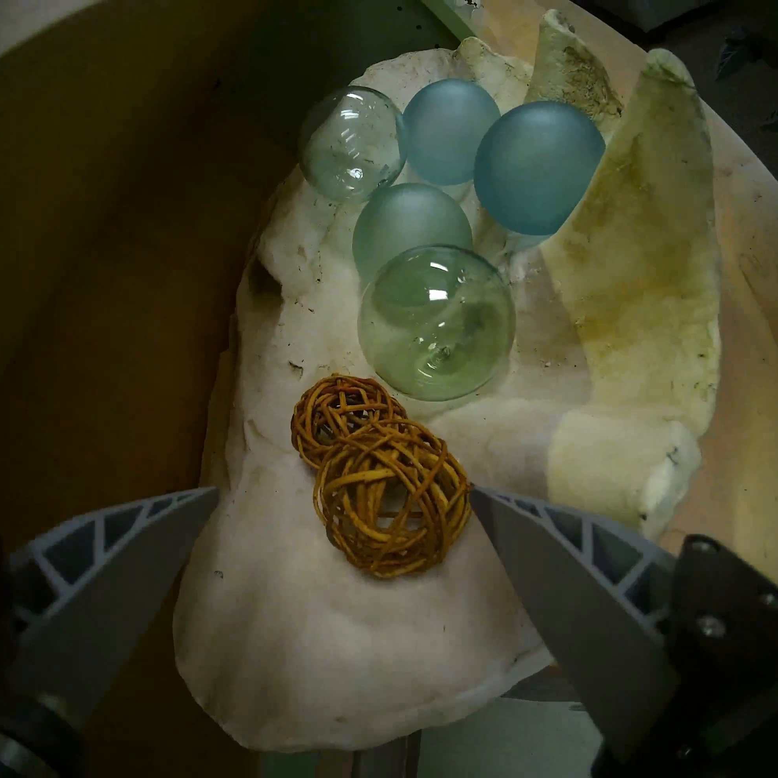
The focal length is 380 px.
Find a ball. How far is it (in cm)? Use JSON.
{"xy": [539, 155], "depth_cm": 20.7}
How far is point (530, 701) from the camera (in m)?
0.197
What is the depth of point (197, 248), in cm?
38.7
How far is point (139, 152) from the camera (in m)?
0.300
